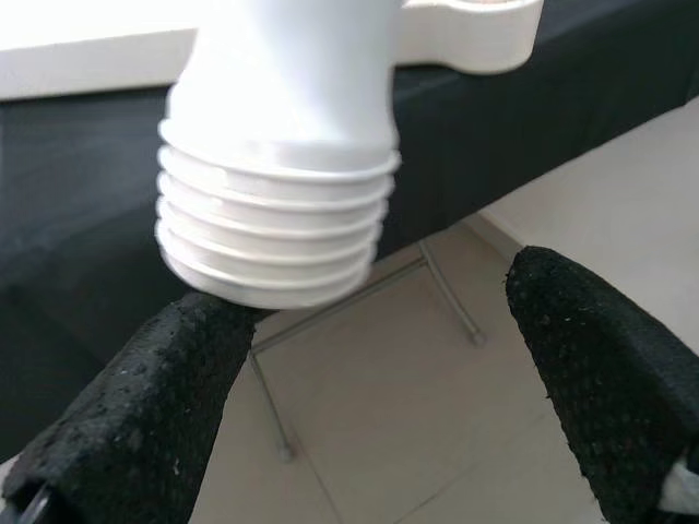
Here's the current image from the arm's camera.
Question: Which is further off, the slanted leg near (x=448, y=293) or the surface at (x=194, y=161)?
Answer: Depth comparison of the slanted leg near (x=448, y=293) and the surface at (x=194, y=161): the farther is the slanted leg near (x=448, y=293).

Question: The surface at (x=438, y=481) and the surface at (x=19, y=257): which of them is farther from the lens?
Answer: Of the surface at (x=438, y=481) and the surface at (x=19, y=257), the more remote from the camera is the surface at (x=438, y=481).

Question: Distance of the surface at (x=304, y=213) from the lens? [cm] No need to be exact.
Answer: The surface at (x=304, y=213) is at a depth of 8 cm.

Question: Is the surface at (x=638, y=94) nearer the camera than the surface at (x=70, y=360), or is it the reverse?
Answer: Of the surface at (x=70, y=360) and the surface at (x=638, y=94), the one nearer the lens is the surface at (x=70, y=360).

Question: How far is the surface at (x=566, y=381) from where the picture was taken? [cm] No need to be exact.
Answer: From the lens, the surface at (x=566, y=381) is about 8 cm away.

